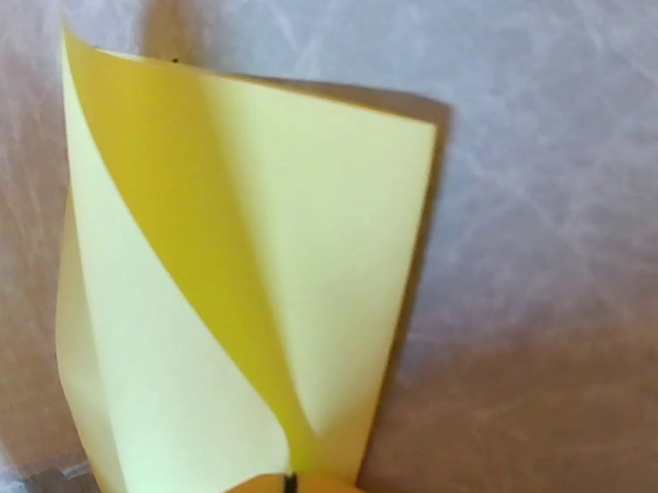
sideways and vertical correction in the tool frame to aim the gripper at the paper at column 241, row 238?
0.008 meters left, 0.035 meters up
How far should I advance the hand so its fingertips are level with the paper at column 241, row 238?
~0.021 meters
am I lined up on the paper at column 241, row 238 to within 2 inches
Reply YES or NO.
YES
